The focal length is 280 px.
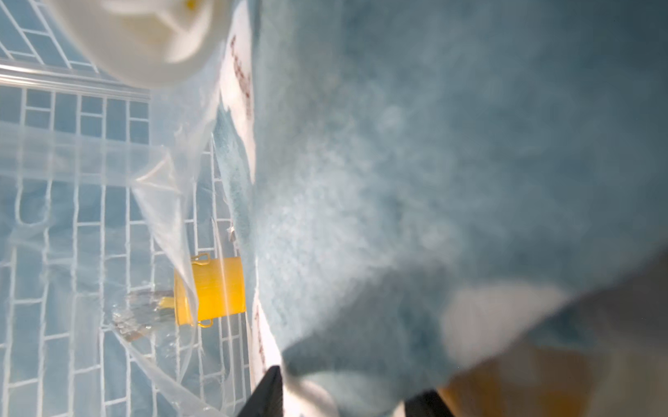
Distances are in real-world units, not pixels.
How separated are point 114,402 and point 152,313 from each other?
0.149 meters

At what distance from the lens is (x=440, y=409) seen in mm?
70

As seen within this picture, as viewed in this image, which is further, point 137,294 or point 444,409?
point 137,294

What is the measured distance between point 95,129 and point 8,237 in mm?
230

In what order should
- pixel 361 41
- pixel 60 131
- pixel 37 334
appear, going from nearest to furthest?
pixel 361 41
pixel 37 334
pixel 60 131

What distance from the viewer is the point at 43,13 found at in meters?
0.441

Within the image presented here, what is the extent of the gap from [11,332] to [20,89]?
0.415 meters

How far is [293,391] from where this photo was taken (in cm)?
9.8

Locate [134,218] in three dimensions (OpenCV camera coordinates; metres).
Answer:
(-0.412, 0.020, 0.569)

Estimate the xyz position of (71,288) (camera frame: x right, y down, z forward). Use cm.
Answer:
(-48.3, 13.8, 50.2)

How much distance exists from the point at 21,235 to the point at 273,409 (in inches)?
26.67

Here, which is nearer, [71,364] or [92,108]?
[71,364]

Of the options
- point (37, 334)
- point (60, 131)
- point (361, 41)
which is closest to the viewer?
point (361, 41)

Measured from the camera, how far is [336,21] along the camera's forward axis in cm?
5.0

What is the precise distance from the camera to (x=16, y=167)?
0.505 metres

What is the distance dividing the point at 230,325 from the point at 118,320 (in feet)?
0.674

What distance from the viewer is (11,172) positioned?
501mm

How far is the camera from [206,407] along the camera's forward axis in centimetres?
55.2

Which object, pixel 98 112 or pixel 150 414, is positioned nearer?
pixel 150 414

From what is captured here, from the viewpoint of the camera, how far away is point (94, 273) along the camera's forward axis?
521mm

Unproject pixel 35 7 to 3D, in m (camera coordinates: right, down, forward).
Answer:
(-0.456, -0.286, 0.429)

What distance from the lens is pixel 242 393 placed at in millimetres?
585

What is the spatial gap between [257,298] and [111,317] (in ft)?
1.920
